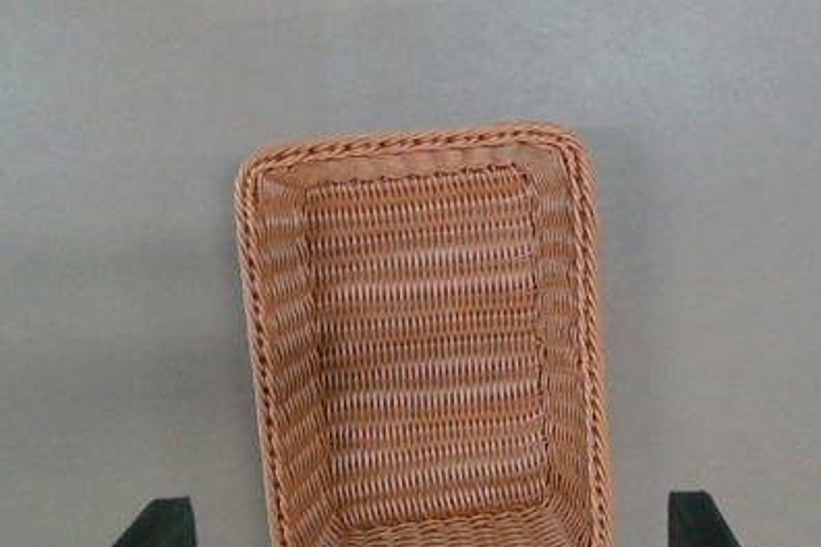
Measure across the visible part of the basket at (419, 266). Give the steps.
Physical size ~ 24.3 cm
Opposite edges: (255, 379), (600, 353)
Size in the image = sqrt((600 - 255)**2 + (379 - 353)**2) = 346 px
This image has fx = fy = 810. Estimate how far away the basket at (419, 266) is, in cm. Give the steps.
Distance from the camera = focal length * physical size / size in the image = 810 * 24.3 / 346 = 56.9 cm
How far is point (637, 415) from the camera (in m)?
0.631
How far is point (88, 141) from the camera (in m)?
0.600
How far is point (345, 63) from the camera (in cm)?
59.7
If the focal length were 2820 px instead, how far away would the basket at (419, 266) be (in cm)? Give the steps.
Distance from the camera = focal length * physical size / size in the image = 2820 * 24.3 / 346 = 198.1 cm
